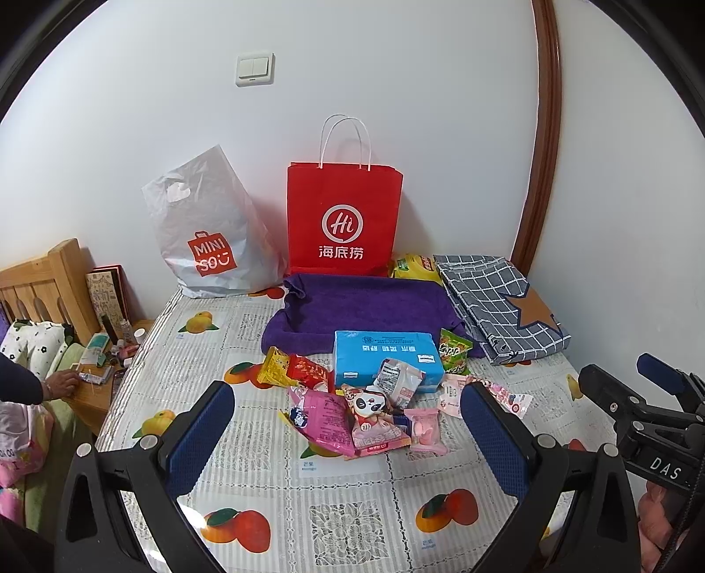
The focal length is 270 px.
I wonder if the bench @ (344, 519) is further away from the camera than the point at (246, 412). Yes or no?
No.
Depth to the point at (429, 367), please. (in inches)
14 in.
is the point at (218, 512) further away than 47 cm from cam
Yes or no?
No.
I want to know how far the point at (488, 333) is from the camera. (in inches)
18 in.
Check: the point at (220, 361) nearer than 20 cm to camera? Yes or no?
No.
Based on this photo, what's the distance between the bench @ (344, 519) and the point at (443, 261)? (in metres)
0.61 m.
